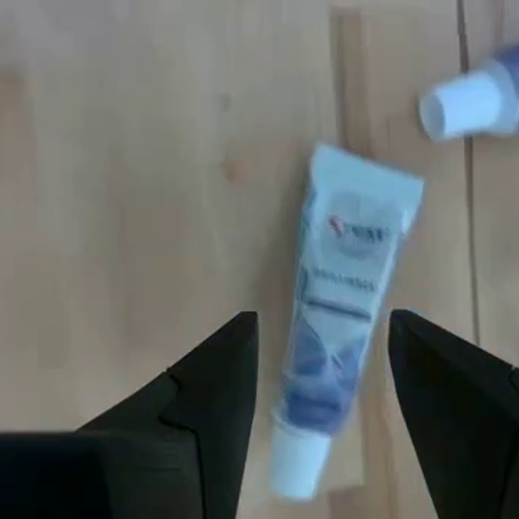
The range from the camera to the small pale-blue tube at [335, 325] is 0.135 m.
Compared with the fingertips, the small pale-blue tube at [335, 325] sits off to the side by 0.003 m right.
